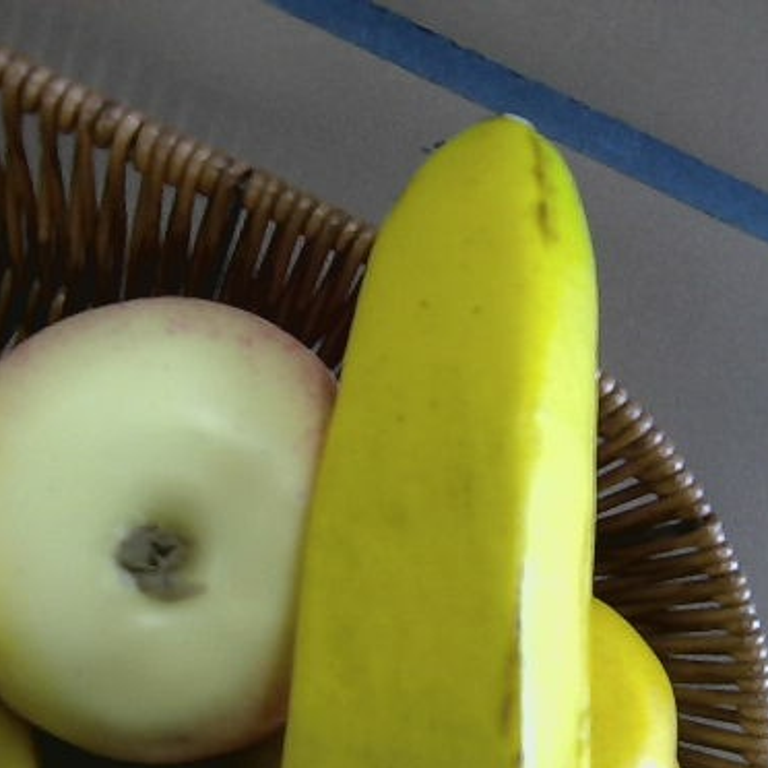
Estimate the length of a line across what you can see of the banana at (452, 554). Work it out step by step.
Real size ≈ 4.0 cm
Edges: (303, 551), (590, 558)
Size in pixels = √((590 − 303)² + (558 − 551)²) = 287 px
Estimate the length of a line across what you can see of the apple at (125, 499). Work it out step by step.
Real size ≈ 7.3 cm
Edges: (86, 750), (157, 299)
Size in pixels = √((157 − 86)² + (750 − 299)²) = 457 px
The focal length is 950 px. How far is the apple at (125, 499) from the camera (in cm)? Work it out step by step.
Distance from the camera = focal length × real size ÷ size in pixels = 950 × 7.3 ÷ 457 = 15.2 cm
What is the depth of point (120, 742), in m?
0.15
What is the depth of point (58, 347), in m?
0.15
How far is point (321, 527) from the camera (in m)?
0.14
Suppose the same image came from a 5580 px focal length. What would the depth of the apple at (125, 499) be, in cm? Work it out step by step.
Distance from the camera = focal length × real size ÷ size in pixels = 5580 × 7.3 ÷ 457 = 89.1 cm
